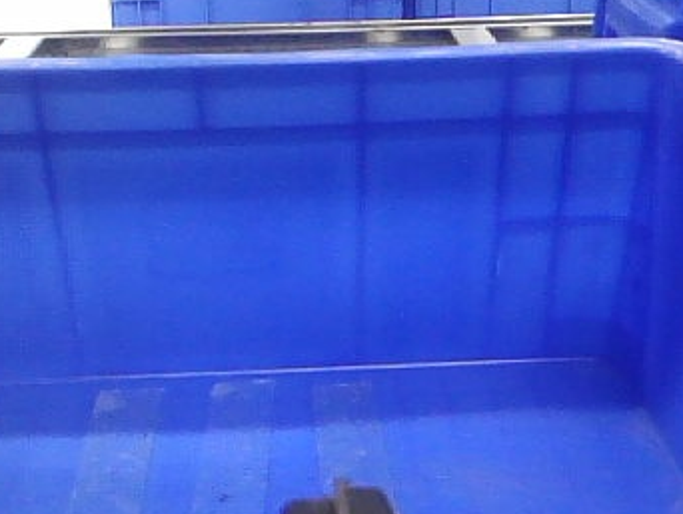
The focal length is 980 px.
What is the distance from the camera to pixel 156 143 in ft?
1.42

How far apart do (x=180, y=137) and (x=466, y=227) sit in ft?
0.45

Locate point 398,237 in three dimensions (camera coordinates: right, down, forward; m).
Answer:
(0.027, -0.009, 0.462)

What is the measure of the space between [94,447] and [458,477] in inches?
6.38

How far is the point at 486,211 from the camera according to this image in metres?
0.46

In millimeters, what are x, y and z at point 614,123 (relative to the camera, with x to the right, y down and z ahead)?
(122, -59, 447)

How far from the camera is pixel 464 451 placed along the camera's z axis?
43.6 centimetres

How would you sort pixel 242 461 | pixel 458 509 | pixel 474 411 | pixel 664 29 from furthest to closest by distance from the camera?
pixel 664 29
pixel 474 411
pixel 242 461
pixel 458 509

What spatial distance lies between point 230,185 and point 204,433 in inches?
4.48

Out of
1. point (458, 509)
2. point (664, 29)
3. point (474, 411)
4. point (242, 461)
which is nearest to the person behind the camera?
point (458, 509)

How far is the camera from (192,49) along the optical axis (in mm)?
1115

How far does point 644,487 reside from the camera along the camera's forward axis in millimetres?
415

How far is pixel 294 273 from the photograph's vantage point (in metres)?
0.47

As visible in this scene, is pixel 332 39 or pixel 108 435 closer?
pixel 108 435

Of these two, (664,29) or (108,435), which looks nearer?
(108,435)

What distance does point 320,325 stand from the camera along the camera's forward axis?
0.48 metres

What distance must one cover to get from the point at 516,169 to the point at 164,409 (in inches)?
7.81

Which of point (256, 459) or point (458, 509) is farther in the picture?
point (256, 459)

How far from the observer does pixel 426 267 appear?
1.541 feet

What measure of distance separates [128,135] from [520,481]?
0.23 metres

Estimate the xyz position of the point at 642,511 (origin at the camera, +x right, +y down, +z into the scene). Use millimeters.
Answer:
(122, 103, 400)

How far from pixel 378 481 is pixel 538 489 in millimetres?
67

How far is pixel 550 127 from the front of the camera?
17.50 inches
